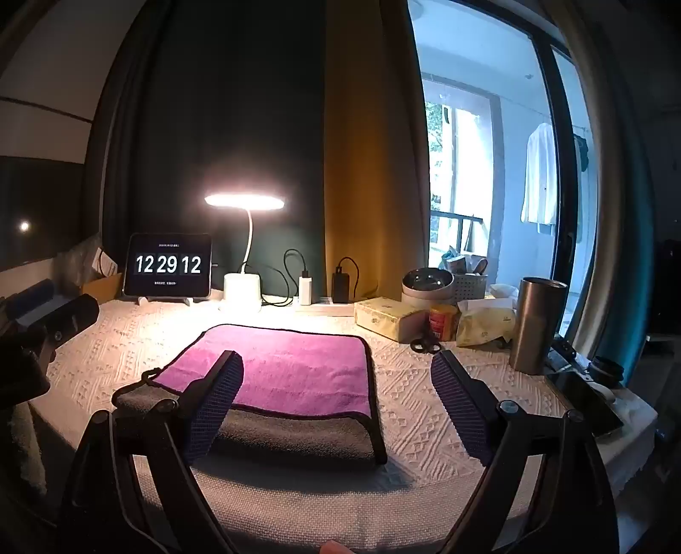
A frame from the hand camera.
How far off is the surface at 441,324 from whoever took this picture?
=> approximately 475 millimeters
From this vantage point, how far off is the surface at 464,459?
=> approximately 192 millimeters
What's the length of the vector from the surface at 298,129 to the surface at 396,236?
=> approximately 367 millimeters
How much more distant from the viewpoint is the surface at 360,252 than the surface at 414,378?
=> approximately 303 millimeters
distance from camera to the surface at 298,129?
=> approximately 582 millimeters
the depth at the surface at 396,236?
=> approximately 622 millimeters
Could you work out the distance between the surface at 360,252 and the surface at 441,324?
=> approximately 278 millimeters
